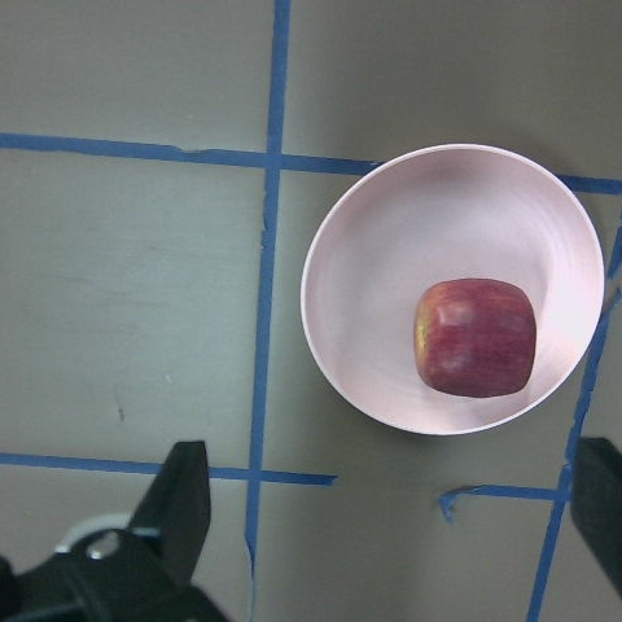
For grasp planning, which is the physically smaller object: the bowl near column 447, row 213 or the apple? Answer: the apple
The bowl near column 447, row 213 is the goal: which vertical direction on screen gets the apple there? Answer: up
